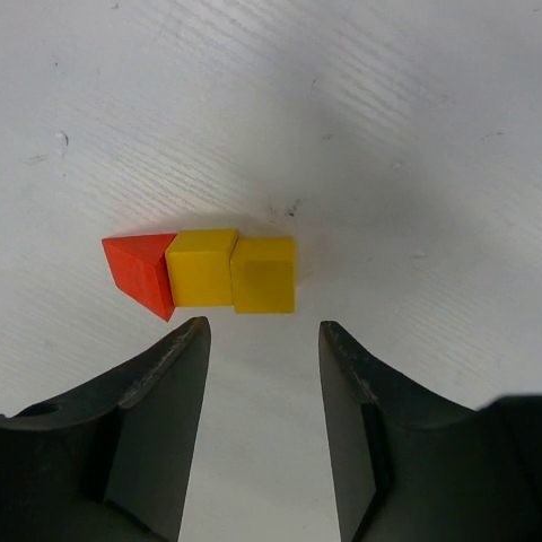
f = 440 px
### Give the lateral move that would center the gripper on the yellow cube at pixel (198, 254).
0.026 m left

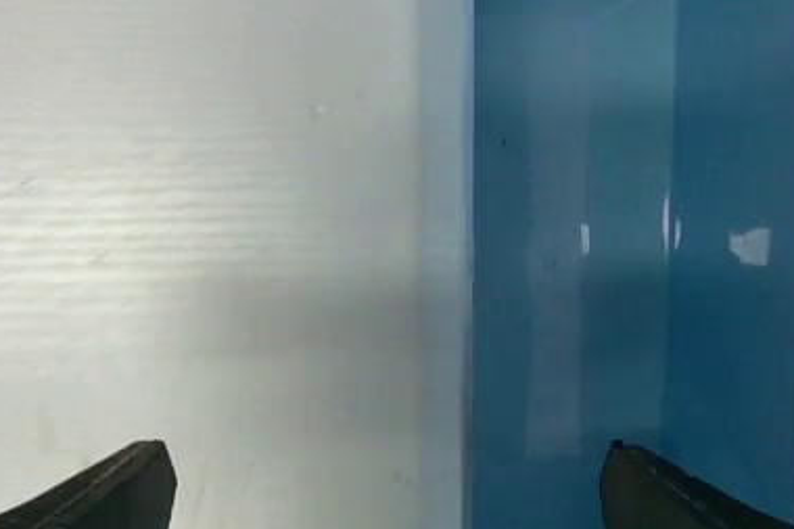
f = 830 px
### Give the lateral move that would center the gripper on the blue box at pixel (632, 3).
0.070 m right

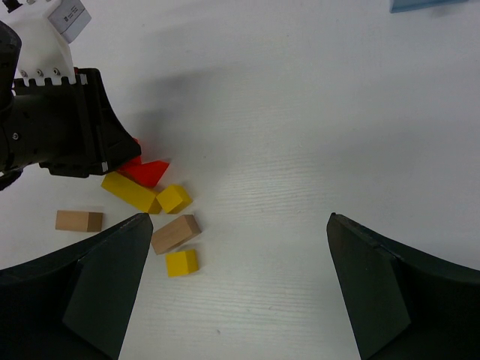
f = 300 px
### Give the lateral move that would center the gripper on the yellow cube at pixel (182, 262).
0.058 m left

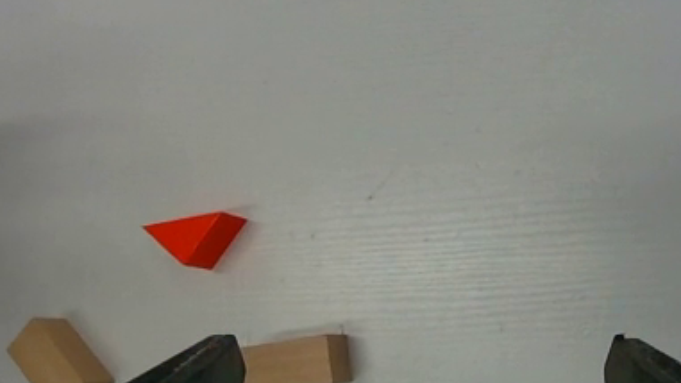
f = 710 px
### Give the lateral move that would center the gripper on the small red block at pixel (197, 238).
0.112 m left

